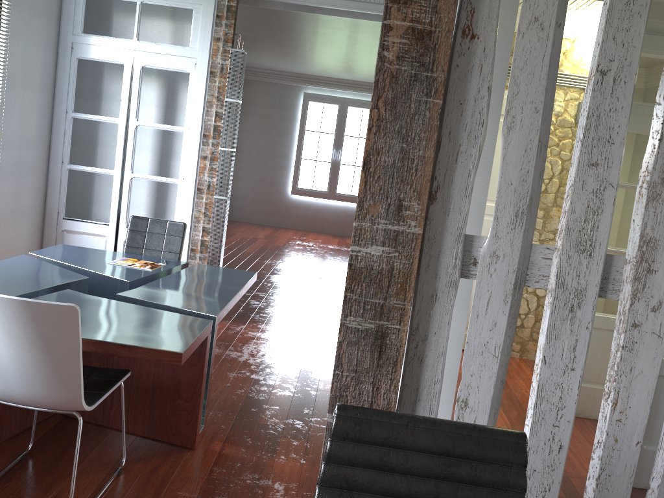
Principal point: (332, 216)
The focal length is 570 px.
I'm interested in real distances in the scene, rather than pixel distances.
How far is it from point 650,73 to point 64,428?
6.64m

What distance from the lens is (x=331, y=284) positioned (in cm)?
696

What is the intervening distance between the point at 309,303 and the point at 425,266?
4.53 m

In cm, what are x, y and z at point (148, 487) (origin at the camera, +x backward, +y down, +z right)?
(-254, 120, -81)

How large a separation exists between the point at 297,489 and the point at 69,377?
1.20 metres

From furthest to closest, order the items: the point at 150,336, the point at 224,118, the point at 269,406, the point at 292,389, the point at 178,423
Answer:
the point at 224,118, the point at 292,389, the point at 269,406, the point at 178,423, the point at 150,336

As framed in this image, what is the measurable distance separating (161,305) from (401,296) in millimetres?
1900

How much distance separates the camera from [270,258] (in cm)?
810

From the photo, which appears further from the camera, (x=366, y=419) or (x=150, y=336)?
(x=150, y=336)

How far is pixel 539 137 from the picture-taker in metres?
1.48

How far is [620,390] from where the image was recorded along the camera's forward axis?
1528 mm

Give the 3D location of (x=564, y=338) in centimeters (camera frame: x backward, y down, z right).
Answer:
(-152, 32, 62)

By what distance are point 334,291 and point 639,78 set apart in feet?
14.0

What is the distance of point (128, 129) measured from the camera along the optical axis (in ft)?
15.6

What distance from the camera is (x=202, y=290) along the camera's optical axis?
11.2 feet

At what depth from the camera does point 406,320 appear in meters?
1.50

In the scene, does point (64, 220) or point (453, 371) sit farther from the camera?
point (64, 220)

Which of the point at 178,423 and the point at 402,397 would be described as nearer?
the point at 402,397

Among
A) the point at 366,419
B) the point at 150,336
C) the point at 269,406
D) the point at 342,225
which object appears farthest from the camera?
the point at 342,225

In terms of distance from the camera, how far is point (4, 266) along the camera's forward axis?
3338mm

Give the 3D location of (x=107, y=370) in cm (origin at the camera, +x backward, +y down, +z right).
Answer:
(-259, 69, -102)

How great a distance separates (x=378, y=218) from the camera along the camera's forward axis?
1473mm

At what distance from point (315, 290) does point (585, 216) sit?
17.2 ft
